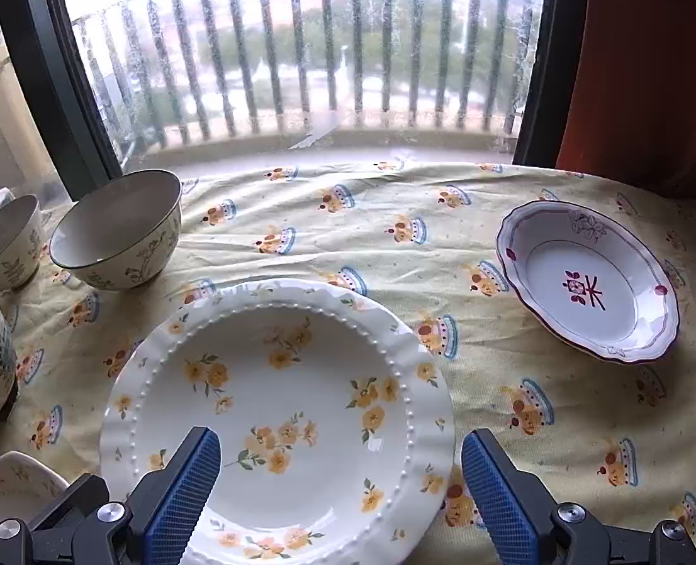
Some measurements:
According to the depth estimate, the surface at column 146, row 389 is 21 cm from the camera.
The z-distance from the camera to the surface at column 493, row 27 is 46 cm.
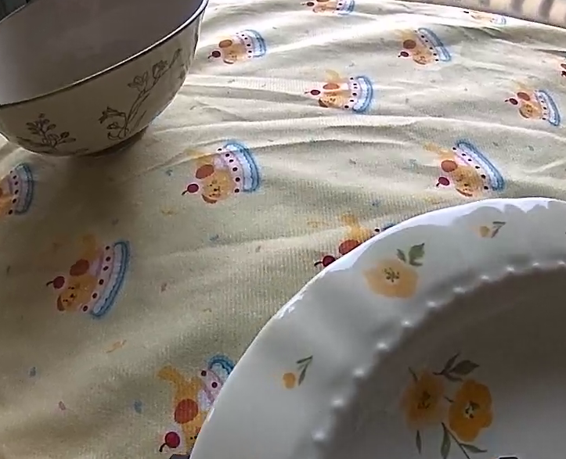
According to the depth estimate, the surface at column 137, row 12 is 24 cm from the camera.
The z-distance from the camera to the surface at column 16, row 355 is 17 cm.
